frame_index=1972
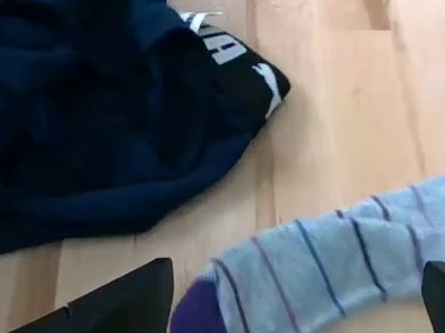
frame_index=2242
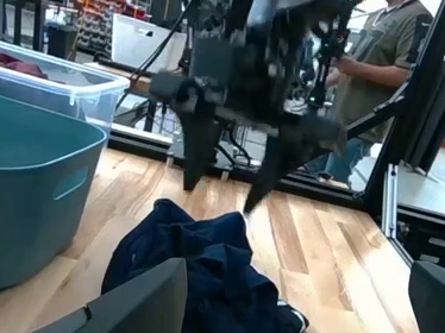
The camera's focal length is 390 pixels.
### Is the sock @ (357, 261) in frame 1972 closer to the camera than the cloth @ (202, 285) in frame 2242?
Yes.

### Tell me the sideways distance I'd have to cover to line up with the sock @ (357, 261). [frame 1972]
Right by 3.8 cm.

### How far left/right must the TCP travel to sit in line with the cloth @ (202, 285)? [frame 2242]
Left by 6.9 cm.

